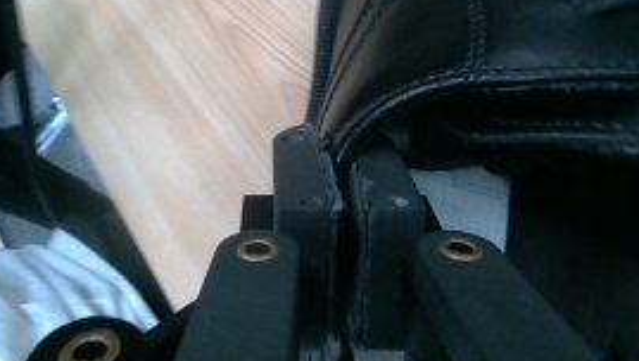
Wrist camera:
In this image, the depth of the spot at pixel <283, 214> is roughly 8.0 centimeters.
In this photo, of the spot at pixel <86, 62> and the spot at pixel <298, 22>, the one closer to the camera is the spot at pixel <298, 22>.
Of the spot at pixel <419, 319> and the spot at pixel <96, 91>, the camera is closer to the spot at pixel <419, 319>.
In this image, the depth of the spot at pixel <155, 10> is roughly 33.0 centimeters.
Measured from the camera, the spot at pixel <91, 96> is 34.1 centimeters away.
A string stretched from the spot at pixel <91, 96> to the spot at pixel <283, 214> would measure 30.7 centimeters.
